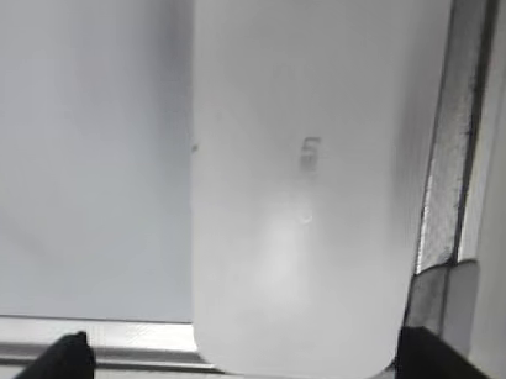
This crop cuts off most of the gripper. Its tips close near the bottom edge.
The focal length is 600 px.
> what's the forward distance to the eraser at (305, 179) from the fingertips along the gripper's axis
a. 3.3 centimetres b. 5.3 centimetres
b
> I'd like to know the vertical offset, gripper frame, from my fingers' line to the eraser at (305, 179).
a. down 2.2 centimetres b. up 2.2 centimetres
b
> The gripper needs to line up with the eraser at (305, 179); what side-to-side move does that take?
right 1.8 centimetres
